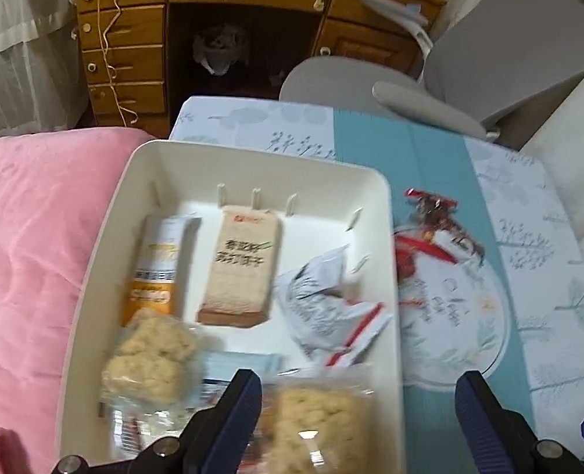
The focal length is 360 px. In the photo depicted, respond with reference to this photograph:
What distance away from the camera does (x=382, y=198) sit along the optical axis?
32.7 centimetres

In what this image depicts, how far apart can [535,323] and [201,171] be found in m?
0.439

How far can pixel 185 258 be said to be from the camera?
351 millimetres

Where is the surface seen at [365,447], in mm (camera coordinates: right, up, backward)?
(45, -139, -204)

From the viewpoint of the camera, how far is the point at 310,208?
0.384 metres

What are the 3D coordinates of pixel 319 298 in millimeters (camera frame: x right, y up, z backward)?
(21, -48, -276)

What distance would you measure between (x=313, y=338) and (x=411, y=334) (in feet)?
0.413

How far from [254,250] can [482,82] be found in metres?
0.661

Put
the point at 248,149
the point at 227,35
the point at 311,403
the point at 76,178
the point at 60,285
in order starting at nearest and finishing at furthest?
the point at 311,403
the point at 248,149
the point at 60,285
the point at 76,178
the point at 227,35

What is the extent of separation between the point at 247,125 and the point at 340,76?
22.12 inches

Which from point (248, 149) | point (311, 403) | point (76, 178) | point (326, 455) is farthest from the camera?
point (76, 178)

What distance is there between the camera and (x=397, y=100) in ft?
1.737

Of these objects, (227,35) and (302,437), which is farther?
(227,35)

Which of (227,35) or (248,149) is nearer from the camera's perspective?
(248,149)

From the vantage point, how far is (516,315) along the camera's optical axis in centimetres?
37.8

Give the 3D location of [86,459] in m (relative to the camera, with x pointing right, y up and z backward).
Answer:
(-0.164, -0.154, -0.198)

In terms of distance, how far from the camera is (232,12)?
1339 millimetres

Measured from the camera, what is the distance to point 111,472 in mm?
68

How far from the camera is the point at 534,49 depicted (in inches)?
21.50

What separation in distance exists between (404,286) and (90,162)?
543mm

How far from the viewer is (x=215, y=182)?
360 mm

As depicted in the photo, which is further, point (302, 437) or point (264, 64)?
point (264, 64)

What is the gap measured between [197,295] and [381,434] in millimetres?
207
